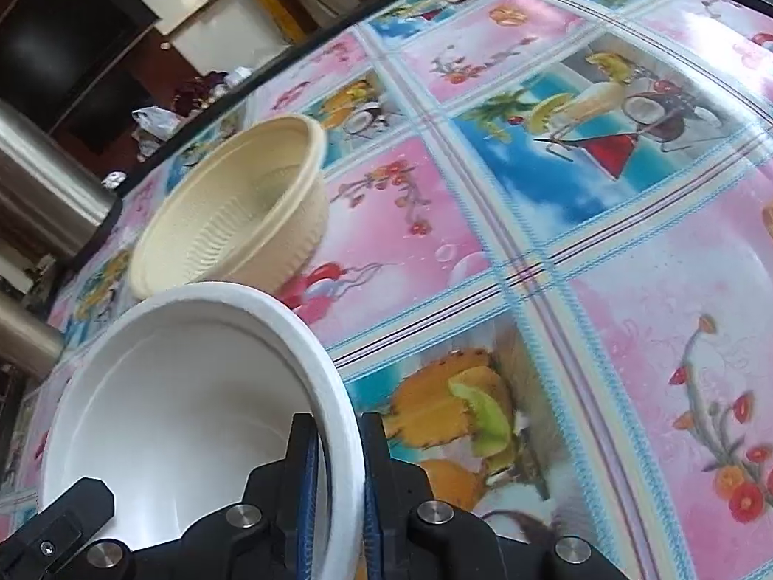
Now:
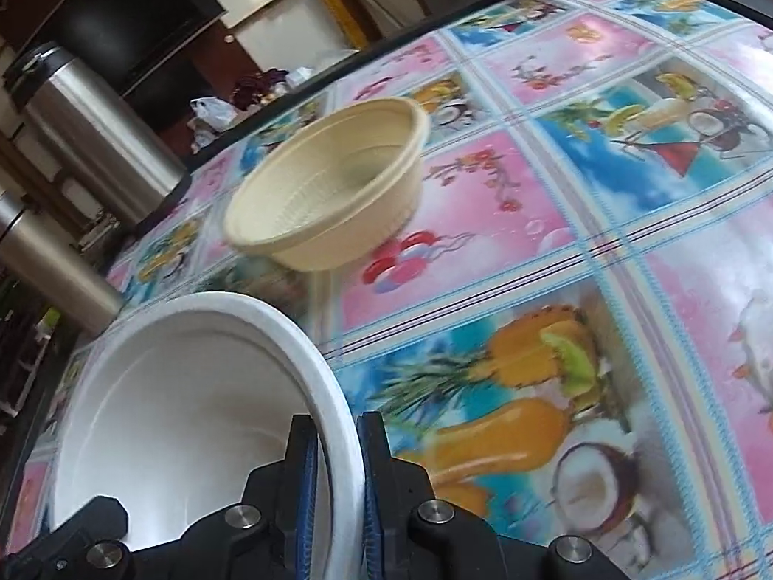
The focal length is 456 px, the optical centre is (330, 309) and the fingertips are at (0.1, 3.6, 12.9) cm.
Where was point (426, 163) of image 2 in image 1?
[333, 182]
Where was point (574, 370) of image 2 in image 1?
[487, 426]
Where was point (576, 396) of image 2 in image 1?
[489, 456]
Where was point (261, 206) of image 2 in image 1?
[168, 247]
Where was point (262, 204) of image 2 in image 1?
[168, 244]
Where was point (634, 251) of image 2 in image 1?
[558, 276]
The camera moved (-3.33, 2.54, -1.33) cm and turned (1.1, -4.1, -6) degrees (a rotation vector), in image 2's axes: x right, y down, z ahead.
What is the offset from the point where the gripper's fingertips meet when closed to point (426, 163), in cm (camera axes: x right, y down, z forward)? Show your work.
Same point in image 1: (333, 182)
Lens distortion: too large to triangulate
Estimated depth: about 29.4 cm
Right of the camera: about 6.5 cm
Down from the camera: about -9.9 cm
Offset = (right, down, depth) - fingertips = (6.5, -9.9, 29.4) - (0.1, 3.6, 12.9) = (6.4, -13.5, 16.5) cm
Between the fingers? no
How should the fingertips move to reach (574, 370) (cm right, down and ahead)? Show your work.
Same point in image 1: (487, 426)
Lens distortion: large, but it has little effect on this depth
Corrected for the turn = (487, 426) rotated by (-1.1, 4.1, 6) degrees = (511, 457)
Parallax in y = 457 - 370 = 87 px
Pixels from centre = 457 - 309 = 148 px
Depth = (focal length * move down - pixels from centre * move ahead) / parallax = (456 * 2.54 - 148 * (-1.33)) / 87 = (1158.24 - (-196.84)) / 87 = 1355.08 / 87 = 15.6 cm
Right of the camera: about 9.4 cm
Down from the camera: about 2.4 cm
Offset = (right, down, depth) - fingertips = (9.4, 2.4, 15.6) - (0.1, 3.6, 12.9) = (9.3, -1.2, 2.7) cm
Between the fingers? no
